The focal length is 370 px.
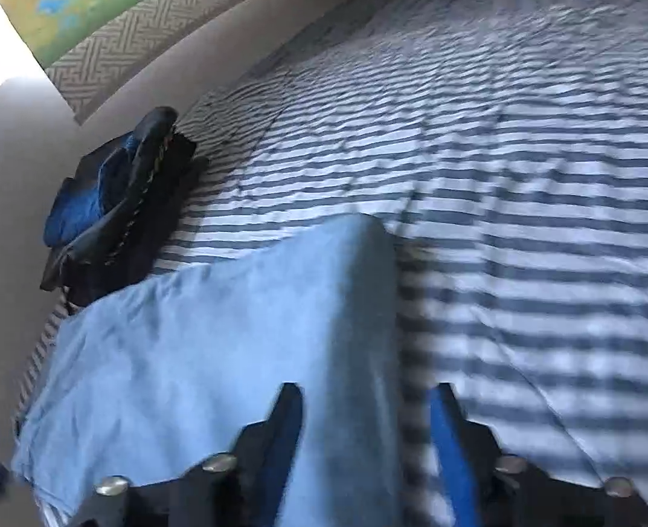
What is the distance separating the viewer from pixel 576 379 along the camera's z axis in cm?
15.3

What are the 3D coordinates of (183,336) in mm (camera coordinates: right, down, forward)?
(-116, 57, 289)

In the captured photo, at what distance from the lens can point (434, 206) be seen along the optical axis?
268 mm

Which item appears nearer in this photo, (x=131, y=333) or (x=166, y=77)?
(x=131, y=333)

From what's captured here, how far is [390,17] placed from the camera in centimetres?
77.7

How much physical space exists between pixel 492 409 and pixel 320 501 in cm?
9.8

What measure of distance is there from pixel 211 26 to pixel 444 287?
0.988 meters

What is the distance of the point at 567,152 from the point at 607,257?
0.111m

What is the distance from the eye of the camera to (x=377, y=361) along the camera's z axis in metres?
0.202

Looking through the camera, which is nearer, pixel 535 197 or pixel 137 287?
pixel 535 197

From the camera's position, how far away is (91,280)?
40.6cm

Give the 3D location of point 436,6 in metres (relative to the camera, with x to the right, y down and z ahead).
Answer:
(0.240, -0.607, 0.692)

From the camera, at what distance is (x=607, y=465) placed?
0.119 meters

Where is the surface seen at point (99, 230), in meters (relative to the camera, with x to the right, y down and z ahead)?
(-0.273, -0.046, 0.396)

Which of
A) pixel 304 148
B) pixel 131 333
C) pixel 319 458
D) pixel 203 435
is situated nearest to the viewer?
pixel 319 458

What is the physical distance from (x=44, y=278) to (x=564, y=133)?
2.235 feet

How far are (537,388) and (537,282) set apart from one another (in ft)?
0.217

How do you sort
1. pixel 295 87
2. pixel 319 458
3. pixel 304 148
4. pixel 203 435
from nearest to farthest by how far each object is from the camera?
pixel 319 458 < pixel 203 435 < pixel 304 148 < pixel 295 87

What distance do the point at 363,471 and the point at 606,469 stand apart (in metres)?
0.123

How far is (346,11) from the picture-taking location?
1056 mm

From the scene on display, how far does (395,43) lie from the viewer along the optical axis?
1.922ft

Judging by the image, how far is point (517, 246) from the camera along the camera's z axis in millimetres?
216
